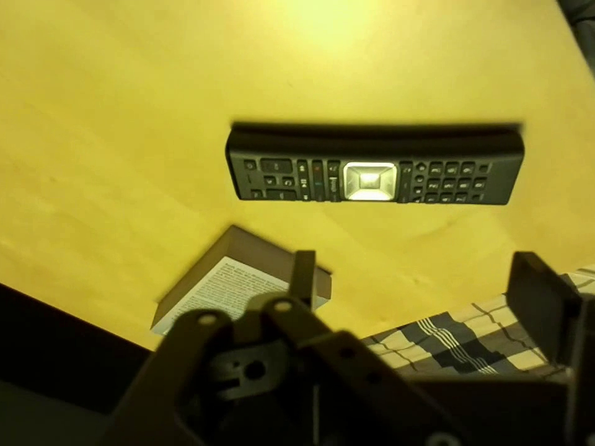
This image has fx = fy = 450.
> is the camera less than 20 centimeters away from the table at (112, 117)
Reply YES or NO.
NO
